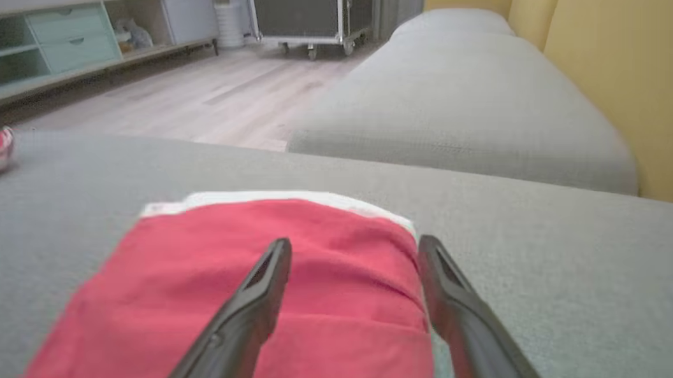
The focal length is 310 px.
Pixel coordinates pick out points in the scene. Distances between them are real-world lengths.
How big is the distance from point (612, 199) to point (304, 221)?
0.296 metres

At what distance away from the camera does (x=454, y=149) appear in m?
0.461

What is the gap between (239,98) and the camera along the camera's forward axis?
1.805 meters

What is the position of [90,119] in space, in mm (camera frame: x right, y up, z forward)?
(-1225, 346, 1624)

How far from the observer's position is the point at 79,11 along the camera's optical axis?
5.908 feet

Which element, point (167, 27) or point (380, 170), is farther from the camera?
point (167, 27)

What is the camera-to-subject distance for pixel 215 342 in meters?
0.066

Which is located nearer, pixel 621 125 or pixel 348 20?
pixel 621 125

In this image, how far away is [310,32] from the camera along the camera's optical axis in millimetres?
2450

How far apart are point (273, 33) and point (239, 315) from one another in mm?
2791

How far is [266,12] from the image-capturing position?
8.132 ft

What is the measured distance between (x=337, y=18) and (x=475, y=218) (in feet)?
8.004

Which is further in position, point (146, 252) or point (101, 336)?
point (146, 252)

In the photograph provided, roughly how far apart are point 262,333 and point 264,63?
2673 mm

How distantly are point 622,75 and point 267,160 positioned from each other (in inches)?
26.43

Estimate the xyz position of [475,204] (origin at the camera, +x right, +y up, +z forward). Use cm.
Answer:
(11.7, -1.3, 25.9)

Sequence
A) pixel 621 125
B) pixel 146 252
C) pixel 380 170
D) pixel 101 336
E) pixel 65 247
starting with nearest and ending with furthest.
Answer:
pixel 101 336 → pixel 146 252 → pixel 65 247 → pixel 380 170 → pixel 621 125

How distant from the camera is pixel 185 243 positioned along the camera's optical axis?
15.4cm

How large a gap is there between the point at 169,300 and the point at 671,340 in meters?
0.252

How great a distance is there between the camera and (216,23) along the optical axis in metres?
2.767

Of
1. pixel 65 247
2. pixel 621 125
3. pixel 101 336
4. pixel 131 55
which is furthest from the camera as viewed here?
pixel 131 55

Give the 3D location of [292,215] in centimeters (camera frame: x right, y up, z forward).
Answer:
(-2.2, -1.3, 15.6)

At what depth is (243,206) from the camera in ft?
0.545
